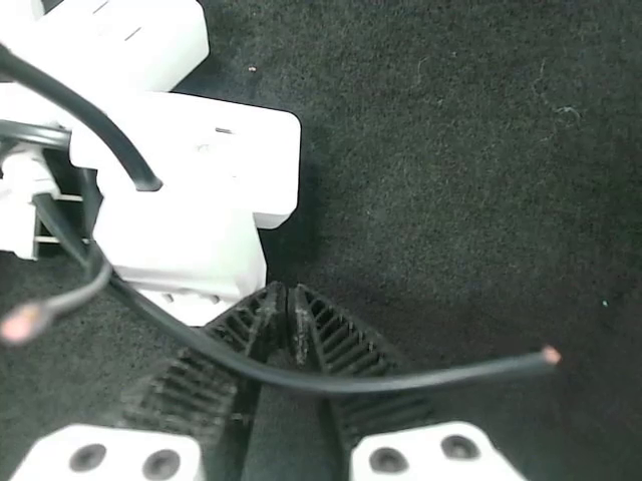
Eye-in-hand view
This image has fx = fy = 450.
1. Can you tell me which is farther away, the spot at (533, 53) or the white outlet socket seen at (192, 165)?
The spot at (533, 53)
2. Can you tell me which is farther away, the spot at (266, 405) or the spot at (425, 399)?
The spot at (266, 405)
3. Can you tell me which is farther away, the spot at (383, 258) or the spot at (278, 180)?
The spot at (383, 258)
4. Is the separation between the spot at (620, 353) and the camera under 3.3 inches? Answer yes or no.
No
